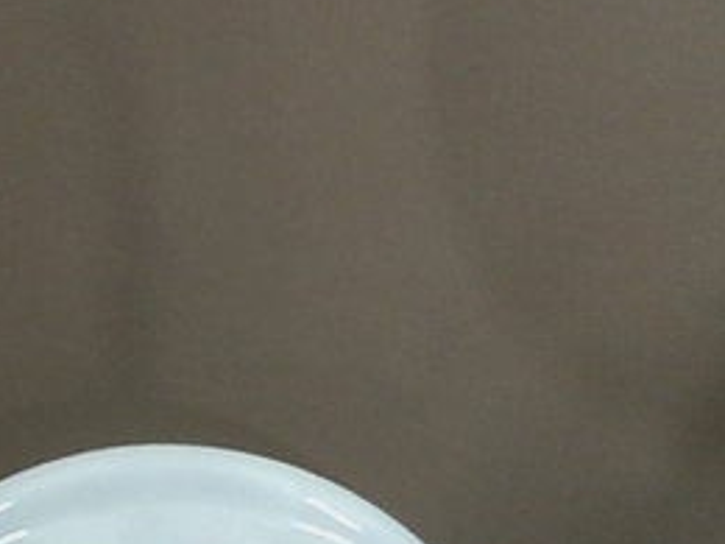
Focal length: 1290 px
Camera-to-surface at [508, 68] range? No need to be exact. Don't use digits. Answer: Eight inches
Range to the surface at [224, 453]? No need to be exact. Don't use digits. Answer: Seven inches
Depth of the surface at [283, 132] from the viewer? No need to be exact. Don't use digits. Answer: Eight inches
